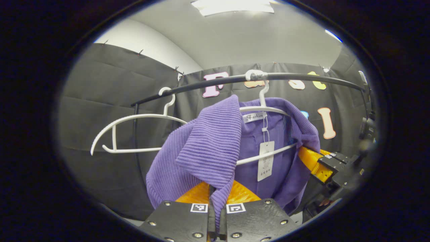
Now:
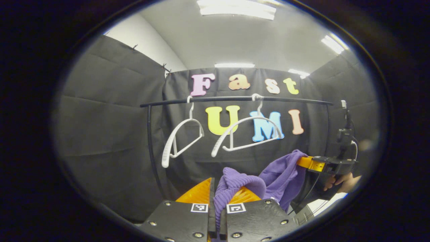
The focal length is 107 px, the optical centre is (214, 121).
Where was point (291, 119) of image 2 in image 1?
[322, 119]
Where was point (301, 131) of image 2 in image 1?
[333, 134]
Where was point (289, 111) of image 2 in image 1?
[319, 110]
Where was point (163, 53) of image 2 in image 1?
[176, 57]
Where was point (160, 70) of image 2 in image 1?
[172, 73]
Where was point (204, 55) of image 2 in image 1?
[221, 57]
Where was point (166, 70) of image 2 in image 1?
[179, 73]
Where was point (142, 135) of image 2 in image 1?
[150, 139]
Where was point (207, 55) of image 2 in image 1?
[223, 57]
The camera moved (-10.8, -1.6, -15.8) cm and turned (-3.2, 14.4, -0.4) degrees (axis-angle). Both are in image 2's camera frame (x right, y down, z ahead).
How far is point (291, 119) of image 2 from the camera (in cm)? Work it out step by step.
Match in image 1: (322, 119)
Lens distortion: too large to triangulate
Depth by eye ≈ 78.4 cm
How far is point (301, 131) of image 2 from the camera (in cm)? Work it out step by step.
Match in image 1: (333, 134)
Lens distortion: too large to triangulate
Depth by eye ≈ 72.5 cm
